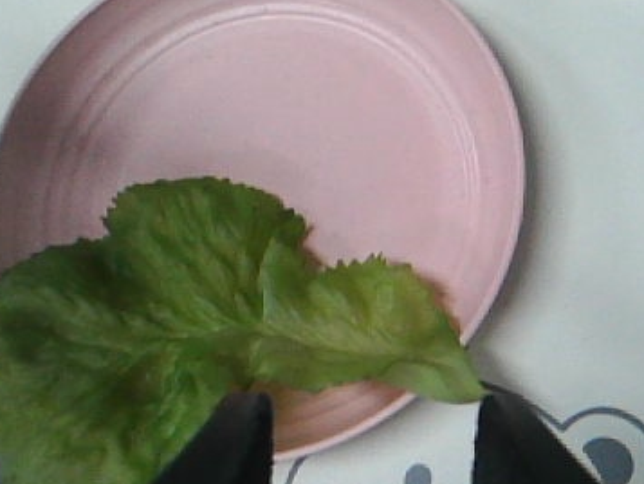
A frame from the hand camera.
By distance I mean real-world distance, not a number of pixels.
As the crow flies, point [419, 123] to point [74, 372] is 15.1cm.
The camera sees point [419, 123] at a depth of 33.3cm.
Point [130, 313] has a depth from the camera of 31.2cm.
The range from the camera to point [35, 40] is 39.6cm.
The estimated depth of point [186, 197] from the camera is 31.9cm.
